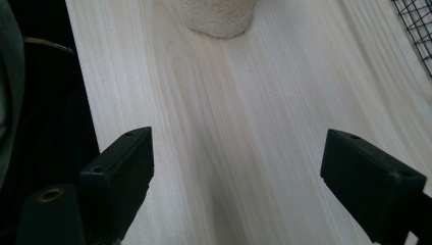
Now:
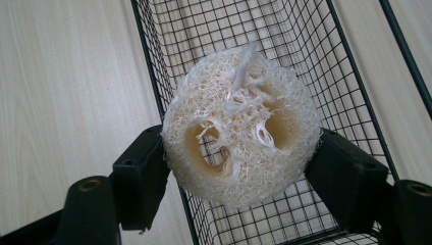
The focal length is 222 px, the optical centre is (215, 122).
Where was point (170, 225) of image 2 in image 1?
[355, 56]
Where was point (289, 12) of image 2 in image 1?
out of view
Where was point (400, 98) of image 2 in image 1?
out of view
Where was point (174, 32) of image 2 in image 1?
out of view
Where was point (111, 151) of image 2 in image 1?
out of view
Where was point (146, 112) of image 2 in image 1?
out of view
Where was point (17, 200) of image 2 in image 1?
[141, 32]
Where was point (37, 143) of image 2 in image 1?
out of view
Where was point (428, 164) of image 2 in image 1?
out of view
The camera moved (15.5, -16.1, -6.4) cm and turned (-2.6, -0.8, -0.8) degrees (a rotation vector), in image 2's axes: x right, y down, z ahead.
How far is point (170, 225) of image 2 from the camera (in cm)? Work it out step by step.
In image 1: (355, 56)
Lens distortion: small
With the camera's turn undone = (355, 56) rotated by (2.6, 0.8, 0.8) degrees = (362, 46)
Disparity in x = 362 - 170 = 192 px
Pixels from centre = 362 - 215 = 147 px
Depth = (focal length · move right - pixels from centre · move ahead) / disparity = (222 · 15.5 - 147 · (-6.4)) / 192 = (3441 - (-940.8)) / 192 = 4381.8 / 192 = 22.8 cm
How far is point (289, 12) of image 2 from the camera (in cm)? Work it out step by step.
In image 1: out of view, so can't triangulate
Estimated depth ≈ 25.0 cm
